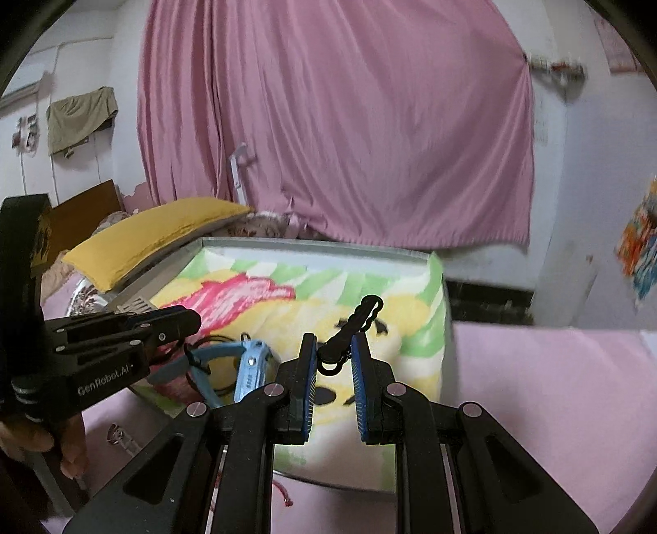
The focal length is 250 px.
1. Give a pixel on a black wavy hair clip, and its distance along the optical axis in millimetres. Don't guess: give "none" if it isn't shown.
column 356, row 325, 137 mm
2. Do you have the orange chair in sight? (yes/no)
No
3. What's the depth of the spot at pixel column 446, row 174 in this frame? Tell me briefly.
About 1006 mm from the camera.
